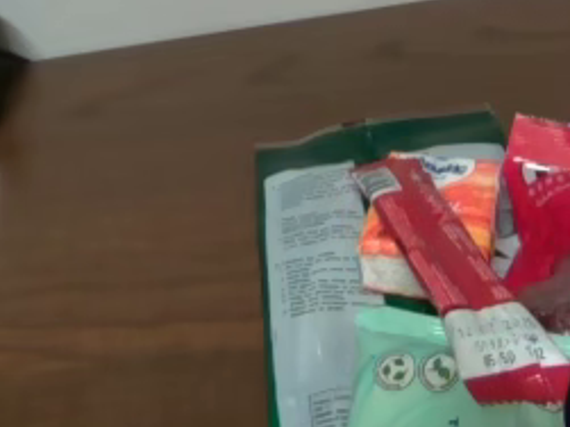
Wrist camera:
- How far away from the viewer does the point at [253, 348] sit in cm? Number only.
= 33
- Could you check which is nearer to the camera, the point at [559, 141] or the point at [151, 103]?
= point at [559, 141]
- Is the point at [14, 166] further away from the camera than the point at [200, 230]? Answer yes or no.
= yes
